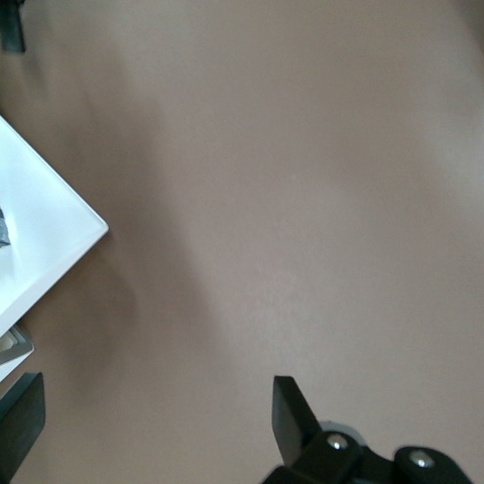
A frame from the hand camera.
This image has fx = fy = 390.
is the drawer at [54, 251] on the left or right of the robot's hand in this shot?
left
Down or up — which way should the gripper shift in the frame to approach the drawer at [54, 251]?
up
